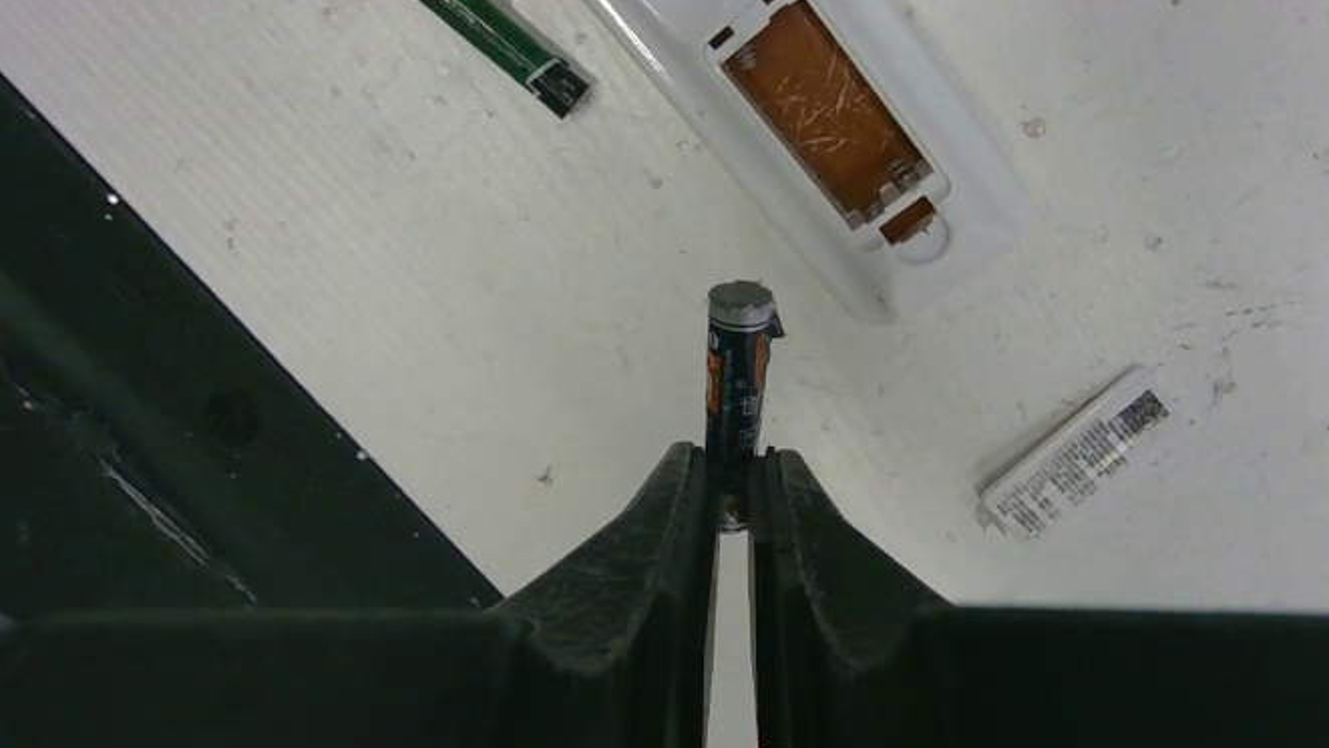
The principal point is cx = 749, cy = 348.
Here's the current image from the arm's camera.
Relative to the camera, where is the small white barcoded tag? Axes are x right, y forward, z up; units are centimetres.
Answer: (8.3, 23.7, -3.6)
